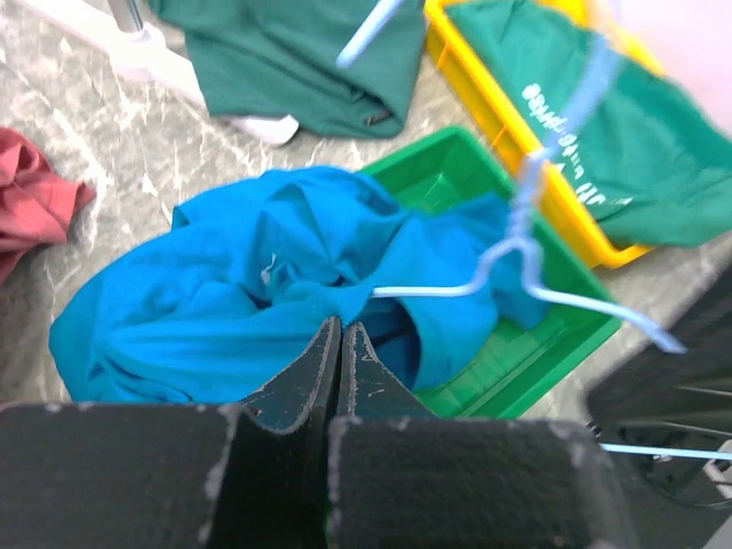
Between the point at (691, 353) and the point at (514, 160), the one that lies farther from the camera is the point at (514, 160).
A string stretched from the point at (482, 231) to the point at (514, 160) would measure 151 mm.
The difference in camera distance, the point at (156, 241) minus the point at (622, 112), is -200 mm.
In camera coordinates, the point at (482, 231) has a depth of 390 mm.
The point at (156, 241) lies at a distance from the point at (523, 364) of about 334 mm.
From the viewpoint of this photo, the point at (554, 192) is 450 mm away.
